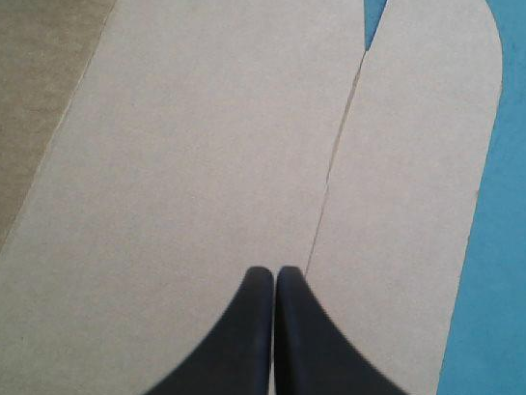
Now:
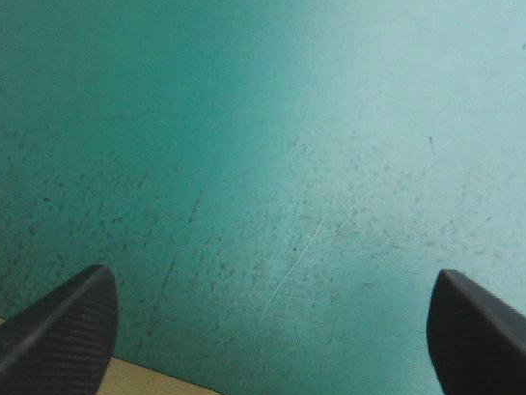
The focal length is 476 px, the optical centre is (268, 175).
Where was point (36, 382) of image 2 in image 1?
on the gripper
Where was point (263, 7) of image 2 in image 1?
out of view
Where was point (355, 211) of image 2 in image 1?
out of view
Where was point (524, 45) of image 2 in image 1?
out of view
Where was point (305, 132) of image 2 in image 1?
out of view
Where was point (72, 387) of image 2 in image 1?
on the gripper
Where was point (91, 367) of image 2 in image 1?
on the gripper
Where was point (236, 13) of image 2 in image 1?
out of view
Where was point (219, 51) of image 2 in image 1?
out of view
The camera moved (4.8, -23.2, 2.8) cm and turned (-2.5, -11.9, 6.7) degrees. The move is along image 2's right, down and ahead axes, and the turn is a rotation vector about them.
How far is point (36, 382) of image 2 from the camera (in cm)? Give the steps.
Match in image 1: it moves with the camera, so can't triangulate
Depth by eye ~ 8.4 cm
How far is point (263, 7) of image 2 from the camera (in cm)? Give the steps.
Match in image 1: out of view, so can't triangulate
Depth by eye ~ 37.0 cm
